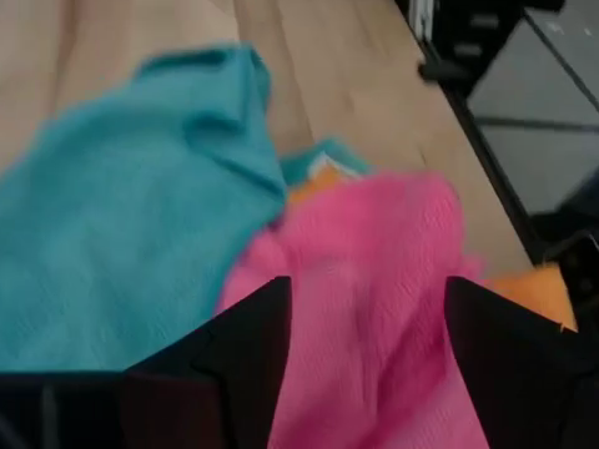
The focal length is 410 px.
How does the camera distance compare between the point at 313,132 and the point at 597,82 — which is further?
the point at 597,82

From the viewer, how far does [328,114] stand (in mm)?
344

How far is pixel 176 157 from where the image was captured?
0.261 meters

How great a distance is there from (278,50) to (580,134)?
7.205 ft

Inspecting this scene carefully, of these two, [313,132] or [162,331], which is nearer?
[162,331]

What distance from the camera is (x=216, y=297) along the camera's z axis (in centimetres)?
19.0

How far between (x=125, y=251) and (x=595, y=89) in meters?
2.849

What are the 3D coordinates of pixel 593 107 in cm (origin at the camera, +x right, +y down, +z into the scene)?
(166.6, -66.4, 213.2)

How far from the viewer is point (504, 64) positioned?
2210mm

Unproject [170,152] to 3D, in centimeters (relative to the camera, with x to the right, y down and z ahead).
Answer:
(-8.1, -4.5, 26.4)

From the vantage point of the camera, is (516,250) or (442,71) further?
(442,71)

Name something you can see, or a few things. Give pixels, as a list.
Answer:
- pink towel (365,326)

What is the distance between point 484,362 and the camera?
0.080m

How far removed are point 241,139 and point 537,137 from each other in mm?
2041

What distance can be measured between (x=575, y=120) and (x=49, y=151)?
2.471m

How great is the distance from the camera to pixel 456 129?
36.7 cm

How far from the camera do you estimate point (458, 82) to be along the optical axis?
412 mm

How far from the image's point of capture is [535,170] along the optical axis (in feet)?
5.696
